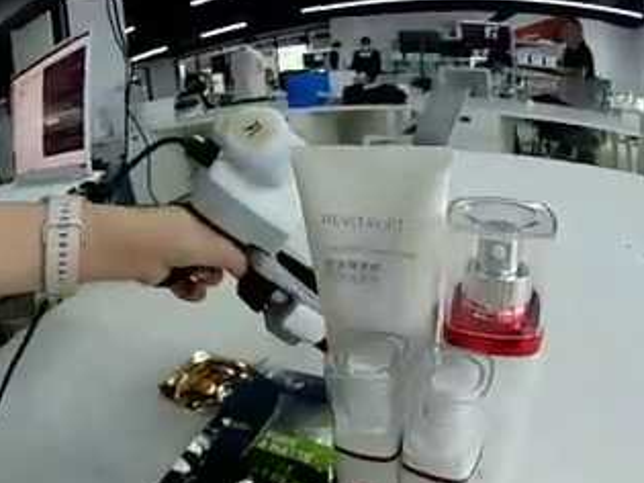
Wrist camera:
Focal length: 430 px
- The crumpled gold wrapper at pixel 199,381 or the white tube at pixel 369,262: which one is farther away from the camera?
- The crumpled gold wrapper lies farther out.
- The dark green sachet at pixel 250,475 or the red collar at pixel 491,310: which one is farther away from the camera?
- The dark green sachet lies farther out.
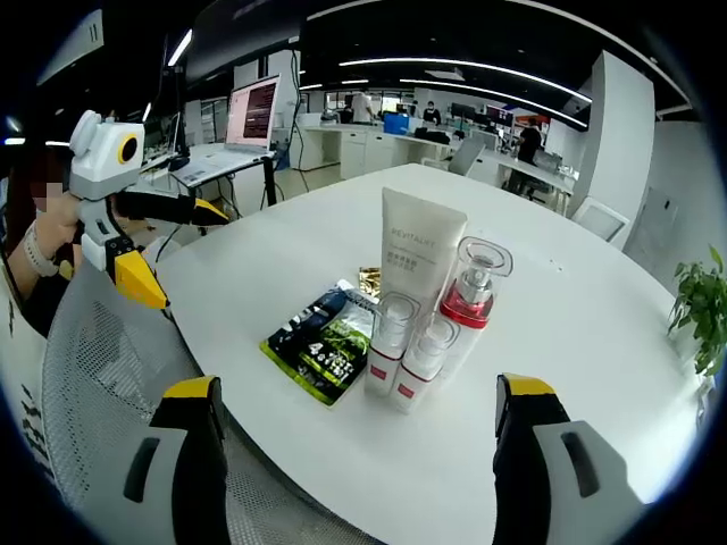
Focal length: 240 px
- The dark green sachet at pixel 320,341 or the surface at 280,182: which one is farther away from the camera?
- The surface at 280,182 lies farther out.
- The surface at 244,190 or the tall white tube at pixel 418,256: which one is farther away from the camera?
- The surface at 244,190 lies farther out.
